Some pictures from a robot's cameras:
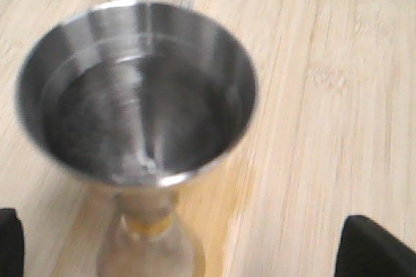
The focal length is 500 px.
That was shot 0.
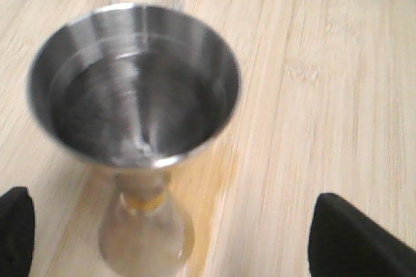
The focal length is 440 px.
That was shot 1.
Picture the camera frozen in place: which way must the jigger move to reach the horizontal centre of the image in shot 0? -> Right.
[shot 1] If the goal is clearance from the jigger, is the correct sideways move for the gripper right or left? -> Right.
